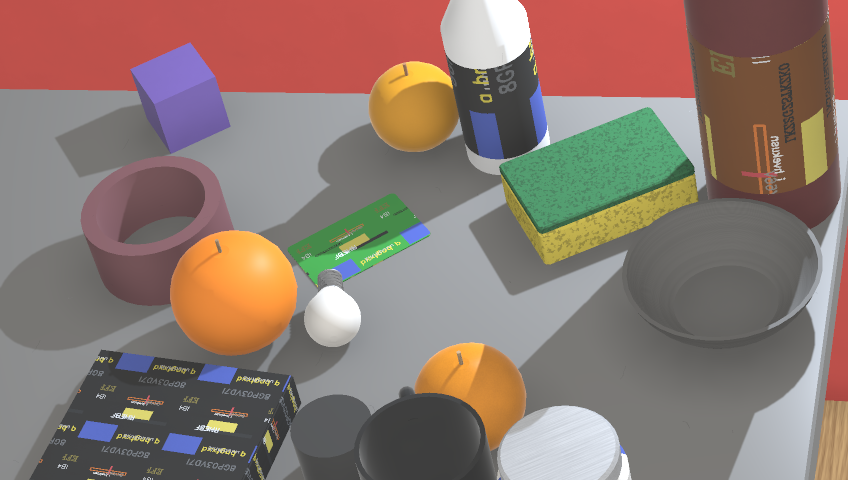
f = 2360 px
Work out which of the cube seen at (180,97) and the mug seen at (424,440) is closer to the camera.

The mug

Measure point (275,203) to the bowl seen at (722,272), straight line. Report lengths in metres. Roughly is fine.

~0.3 m

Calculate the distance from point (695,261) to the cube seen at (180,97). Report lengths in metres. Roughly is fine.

~0.4 m

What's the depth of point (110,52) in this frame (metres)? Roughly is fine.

~2.2 m

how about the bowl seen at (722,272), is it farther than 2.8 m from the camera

No

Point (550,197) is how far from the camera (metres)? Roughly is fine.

~1.5 m

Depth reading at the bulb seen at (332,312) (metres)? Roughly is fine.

~1.5 m

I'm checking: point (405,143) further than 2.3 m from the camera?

No

